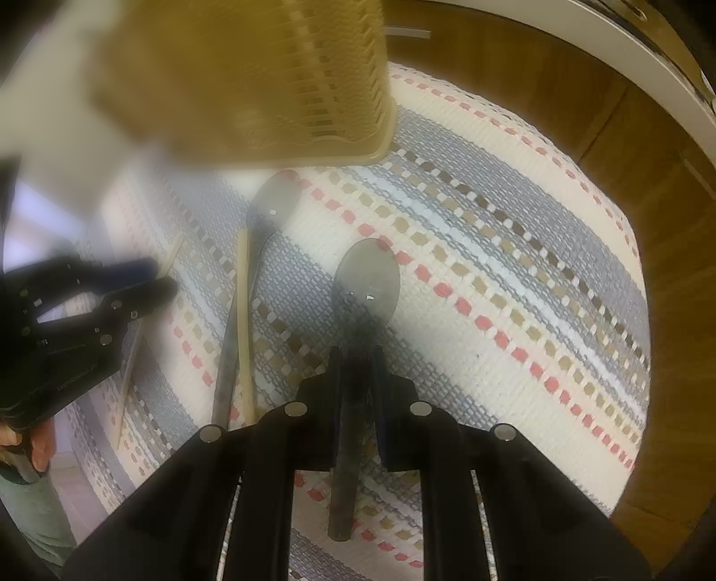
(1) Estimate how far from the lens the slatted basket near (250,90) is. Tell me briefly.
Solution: Approximately 10.2 centimetres.
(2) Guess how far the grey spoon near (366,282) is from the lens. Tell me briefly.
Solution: It's 13.9 centimetres away.
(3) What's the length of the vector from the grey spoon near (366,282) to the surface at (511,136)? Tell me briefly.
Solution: approx 14.3 centimetres
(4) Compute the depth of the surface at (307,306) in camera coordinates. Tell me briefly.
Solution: 14.1 centimetres or so.
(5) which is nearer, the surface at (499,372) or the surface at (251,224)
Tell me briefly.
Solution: The surface at (499,372) is in front.
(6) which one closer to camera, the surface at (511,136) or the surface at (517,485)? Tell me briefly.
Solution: Going with the surface at (517,485).
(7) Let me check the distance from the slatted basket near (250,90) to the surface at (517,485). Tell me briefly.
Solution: Around 18.2 centimetres.
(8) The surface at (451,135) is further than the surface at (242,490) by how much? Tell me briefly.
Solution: That's about 10.6 centimetres.
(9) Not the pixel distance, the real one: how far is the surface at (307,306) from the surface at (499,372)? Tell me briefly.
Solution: It comes to 10.3 centimetres.
